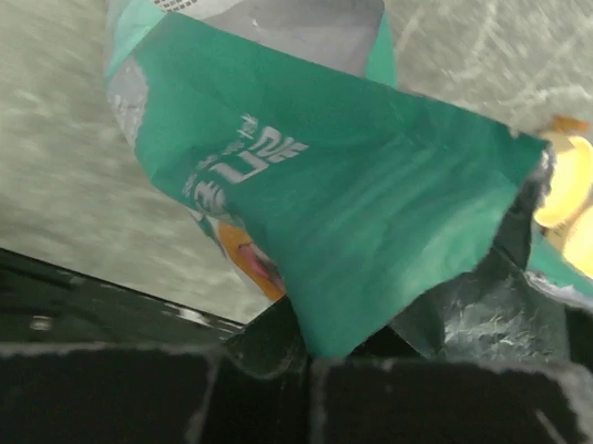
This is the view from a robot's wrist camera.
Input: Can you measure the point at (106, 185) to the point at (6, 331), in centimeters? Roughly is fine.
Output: 15
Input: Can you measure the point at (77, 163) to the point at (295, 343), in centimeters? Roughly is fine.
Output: 39
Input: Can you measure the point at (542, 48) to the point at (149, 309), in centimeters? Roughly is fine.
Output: 56
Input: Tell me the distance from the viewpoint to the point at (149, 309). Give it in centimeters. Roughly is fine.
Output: 49
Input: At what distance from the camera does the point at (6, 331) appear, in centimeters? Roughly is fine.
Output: 44
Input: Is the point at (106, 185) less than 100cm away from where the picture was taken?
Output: yes
